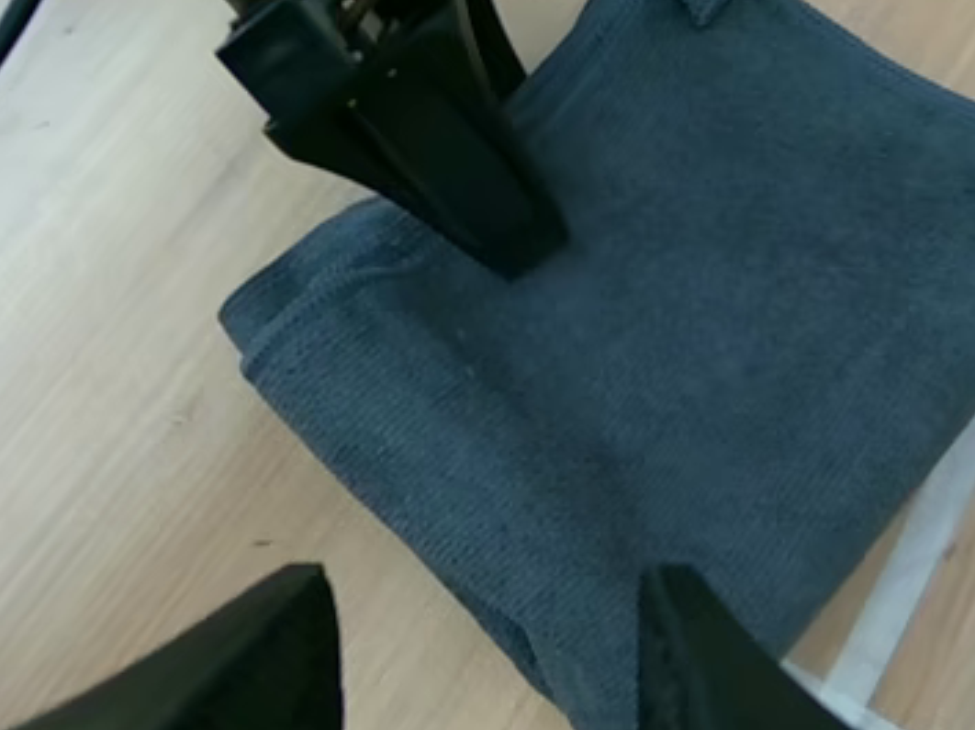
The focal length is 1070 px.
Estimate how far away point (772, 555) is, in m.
0.276
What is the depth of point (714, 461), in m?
0.289
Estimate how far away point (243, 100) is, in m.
0.367
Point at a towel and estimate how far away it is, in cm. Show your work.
Position in the image: (816, 254)
Edges: (421, 557), (944, 92)
Apparent size = sqrt((944 - 421)^2 + (557 - 92)^2) = 700 px
Real size: about 20.5 cm
Depth = focal length * real size / apparent size = 1070 * 20.5 / 700 = 31.3 cm
